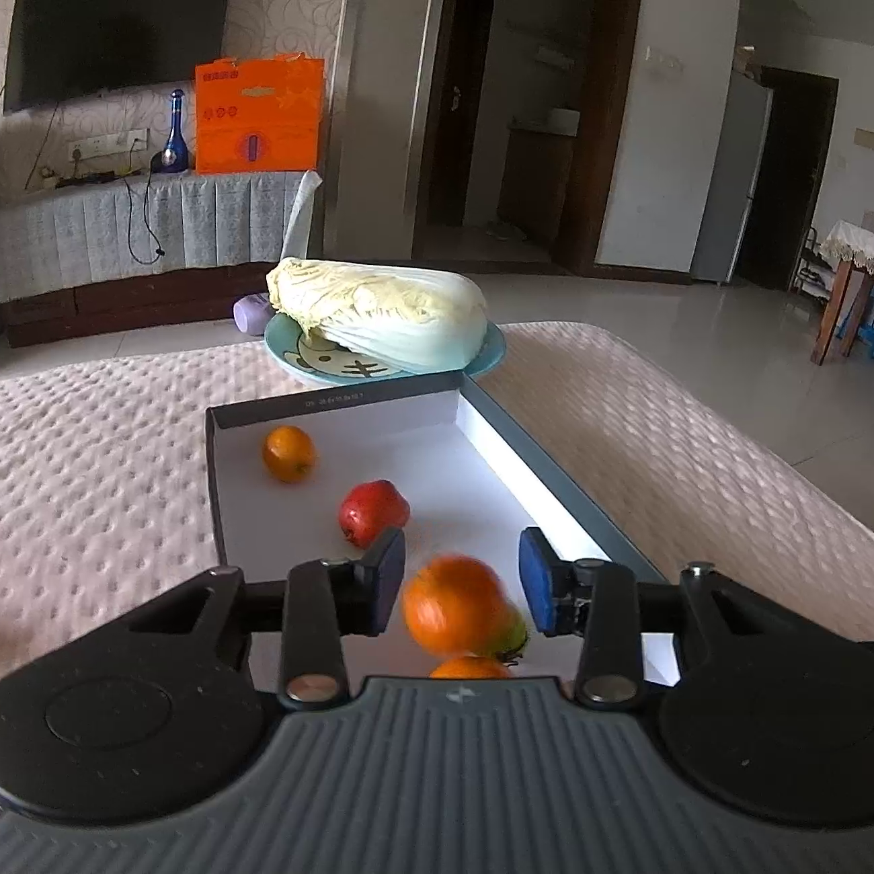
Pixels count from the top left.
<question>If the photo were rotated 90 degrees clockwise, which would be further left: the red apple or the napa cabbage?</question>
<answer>the red apple</answer>
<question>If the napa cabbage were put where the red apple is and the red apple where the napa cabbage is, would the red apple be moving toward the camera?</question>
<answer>no</answer>
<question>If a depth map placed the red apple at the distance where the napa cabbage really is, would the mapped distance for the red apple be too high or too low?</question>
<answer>too high</answer>
